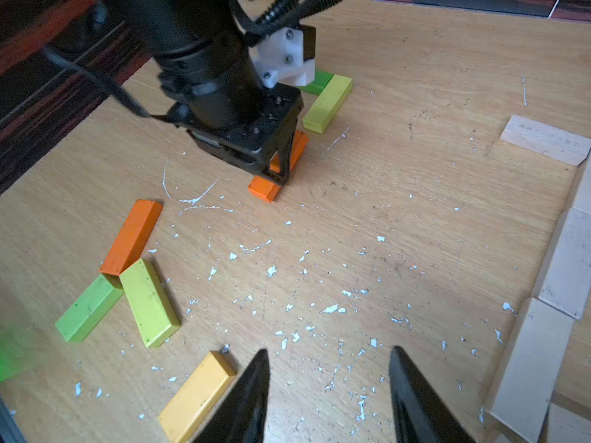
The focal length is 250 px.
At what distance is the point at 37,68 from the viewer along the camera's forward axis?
0.462 m

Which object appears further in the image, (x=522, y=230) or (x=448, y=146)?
(x=448, y=146)

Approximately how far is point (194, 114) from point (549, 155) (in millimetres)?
347

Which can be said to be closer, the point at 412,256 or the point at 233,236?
the point at 412,256

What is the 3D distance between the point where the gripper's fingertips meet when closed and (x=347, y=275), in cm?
15.0

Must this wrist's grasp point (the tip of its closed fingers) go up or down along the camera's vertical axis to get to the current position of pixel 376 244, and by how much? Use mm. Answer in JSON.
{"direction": "up", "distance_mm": 28}

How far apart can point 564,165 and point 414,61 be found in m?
0.226

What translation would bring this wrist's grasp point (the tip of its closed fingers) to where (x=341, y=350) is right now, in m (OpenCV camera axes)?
(0.030, 0.055, 0.119)

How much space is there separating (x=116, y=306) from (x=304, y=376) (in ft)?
0.728

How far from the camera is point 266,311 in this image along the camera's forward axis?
0.247 metres

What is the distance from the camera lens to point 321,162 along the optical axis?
0.306m

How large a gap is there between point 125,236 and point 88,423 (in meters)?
0.170

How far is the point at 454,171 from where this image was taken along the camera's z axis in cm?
25.5

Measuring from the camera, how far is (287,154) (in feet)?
0.786

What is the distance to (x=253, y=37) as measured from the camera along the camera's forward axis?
0.539 ft

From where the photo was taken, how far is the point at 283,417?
0.678ft

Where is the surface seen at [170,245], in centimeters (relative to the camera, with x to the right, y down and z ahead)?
(-14.6, 2.6, 31.3)

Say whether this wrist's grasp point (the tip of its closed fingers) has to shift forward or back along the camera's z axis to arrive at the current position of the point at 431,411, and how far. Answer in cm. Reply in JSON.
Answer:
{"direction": "back", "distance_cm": 3.3}

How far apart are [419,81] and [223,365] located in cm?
38.8

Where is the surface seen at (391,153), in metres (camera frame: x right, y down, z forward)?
(0.116, -0.076, 0.285)

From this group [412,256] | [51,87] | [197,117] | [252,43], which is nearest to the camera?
[252,43]

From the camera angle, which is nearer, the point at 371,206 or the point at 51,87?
the point at 371,206

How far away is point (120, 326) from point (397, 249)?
29.9cm

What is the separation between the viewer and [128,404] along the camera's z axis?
0.814 ft

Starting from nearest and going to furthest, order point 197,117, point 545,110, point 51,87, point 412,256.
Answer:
1. point 197,117
2. point 412,256
3. point 545,110
4. point 51,87

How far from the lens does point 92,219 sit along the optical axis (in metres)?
0.364

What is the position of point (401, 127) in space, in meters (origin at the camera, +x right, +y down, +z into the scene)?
(0.134, -0.110, 0.298)
